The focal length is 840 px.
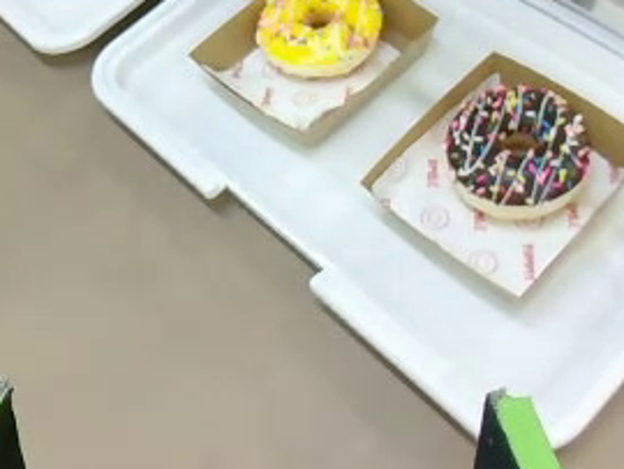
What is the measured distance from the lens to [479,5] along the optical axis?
2.042 ft

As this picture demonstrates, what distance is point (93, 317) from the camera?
1.812 feet

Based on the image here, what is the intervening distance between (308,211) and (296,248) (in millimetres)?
31

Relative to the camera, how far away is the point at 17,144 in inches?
25.43

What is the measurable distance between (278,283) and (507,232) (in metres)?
0.150

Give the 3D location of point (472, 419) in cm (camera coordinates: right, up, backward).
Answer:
(9.0, -10.2, -45.1)

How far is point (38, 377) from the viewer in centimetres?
53.5

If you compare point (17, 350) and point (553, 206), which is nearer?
point (553, 206)

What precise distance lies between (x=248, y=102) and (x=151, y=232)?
0.120m

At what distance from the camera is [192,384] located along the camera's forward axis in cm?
51.6

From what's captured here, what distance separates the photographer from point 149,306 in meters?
0.551

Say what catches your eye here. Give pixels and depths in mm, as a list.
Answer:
- sprinkled chocolate donut [516,146]: 516 mm
- yellow donut [320,26]: 626 mm

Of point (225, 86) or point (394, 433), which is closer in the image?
point (394, 433)

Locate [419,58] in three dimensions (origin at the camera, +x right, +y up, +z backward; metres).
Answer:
(0.080, 0.127, -0.602)

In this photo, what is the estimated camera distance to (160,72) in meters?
0.640

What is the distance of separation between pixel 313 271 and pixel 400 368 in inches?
3.93

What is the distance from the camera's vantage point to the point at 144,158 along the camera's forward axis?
0.615 meters

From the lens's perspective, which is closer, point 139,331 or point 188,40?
point 139,331
